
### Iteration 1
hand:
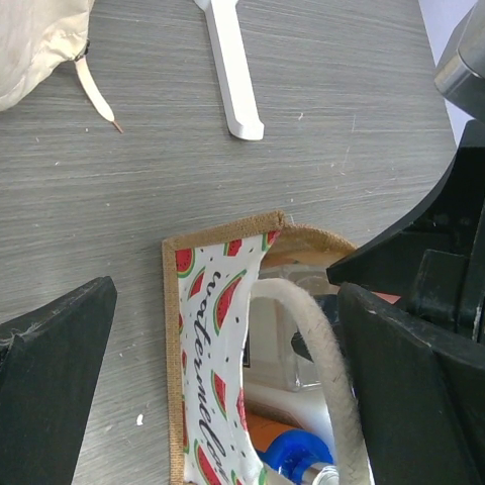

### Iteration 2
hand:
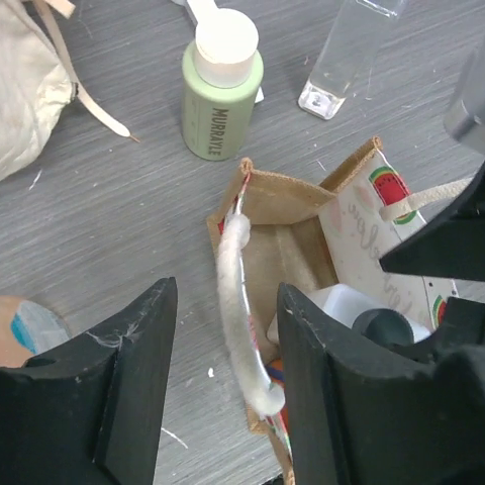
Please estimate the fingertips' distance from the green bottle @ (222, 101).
8.6 inches
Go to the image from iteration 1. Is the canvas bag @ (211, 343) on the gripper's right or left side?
Left
